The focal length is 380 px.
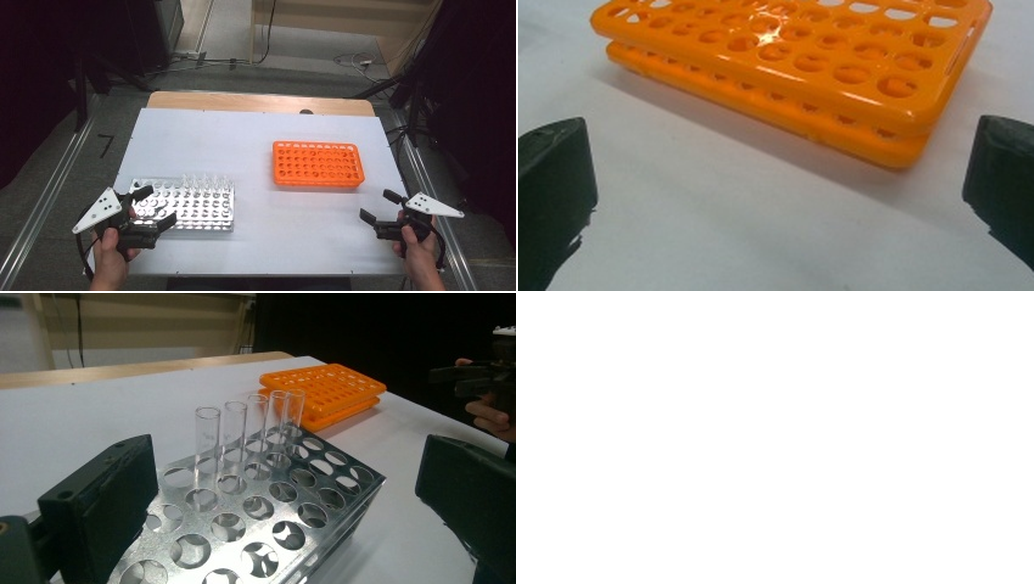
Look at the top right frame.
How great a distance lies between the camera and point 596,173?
0.221 meters

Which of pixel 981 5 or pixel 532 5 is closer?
pixel 981 5

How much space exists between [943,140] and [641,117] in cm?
18.9

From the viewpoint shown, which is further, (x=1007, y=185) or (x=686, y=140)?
(x=686, y=140)

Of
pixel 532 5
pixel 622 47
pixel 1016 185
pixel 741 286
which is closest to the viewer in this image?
pixel 1016 185

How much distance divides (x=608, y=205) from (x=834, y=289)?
12.6cm

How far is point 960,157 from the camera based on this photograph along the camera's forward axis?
207 millimetres

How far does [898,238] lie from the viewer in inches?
6.98

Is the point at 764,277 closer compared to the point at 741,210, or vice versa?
the point at 764,277

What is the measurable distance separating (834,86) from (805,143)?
0.162ft

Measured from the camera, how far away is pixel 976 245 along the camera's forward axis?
0.173 metres

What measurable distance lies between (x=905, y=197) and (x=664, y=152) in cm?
13.9

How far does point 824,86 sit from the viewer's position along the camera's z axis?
18.3 centimetres

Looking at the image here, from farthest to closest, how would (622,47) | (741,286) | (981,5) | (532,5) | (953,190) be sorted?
(532,5) → (622,47) → (981,5) → (953,190) → (741,286)

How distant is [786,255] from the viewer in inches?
6.91

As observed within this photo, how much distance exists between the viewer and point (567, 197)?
74mm

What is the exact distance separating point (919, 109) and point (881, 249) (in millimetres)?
65

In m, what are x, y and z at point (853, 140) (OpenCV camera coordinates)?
(0.039, -0.003, 0.191)

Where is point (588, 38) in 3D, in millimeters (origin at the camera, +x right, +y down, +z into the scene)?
(-176, -100, 335)

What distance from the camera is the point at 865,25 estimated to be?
0.219 m

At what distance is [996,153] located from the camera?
7.7 cm

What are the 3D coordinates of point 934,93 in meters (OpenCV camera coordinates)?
(0.071, -0.023, 0.172)

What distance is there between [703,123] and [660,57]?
55 millimetres
